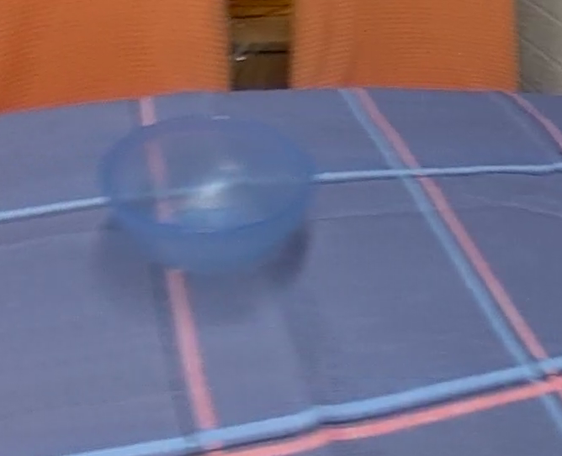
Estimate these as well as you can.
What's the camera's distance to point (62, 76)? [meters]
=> Maybe 0.782 m.
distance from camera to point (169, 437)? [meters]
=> The camera is 0.224 m from point (169, 437).
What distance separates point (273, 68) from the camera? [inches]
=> Depth: 44.1 in.
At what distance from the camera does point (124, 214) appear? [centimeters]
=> The depth is 26.8 cm.
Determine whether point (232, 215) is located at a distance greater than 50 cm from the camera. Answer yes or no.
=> no
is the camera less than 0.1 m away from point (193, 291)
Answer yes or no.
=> no
